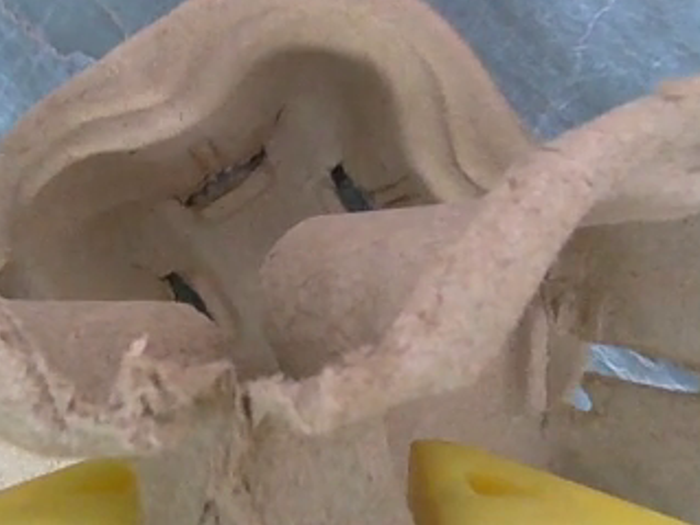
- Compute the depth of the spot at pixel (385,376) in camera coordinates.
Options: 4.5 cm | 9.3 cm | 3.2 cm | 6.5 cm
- 6.5 cm
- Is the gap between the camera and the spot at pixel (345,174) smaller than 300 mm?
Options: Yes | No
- Yes
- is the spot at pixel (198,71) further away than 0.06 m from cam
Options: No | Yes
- Yes
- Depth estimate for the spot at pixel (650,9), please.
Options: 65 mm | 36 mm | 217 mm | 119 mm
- 217 mm
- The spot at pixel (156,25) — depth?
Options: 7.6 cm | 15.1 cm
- 15.1 cm
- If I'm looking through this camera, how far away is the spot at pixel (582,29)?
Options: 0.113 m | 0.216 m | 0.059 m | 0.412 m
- 0.216 m
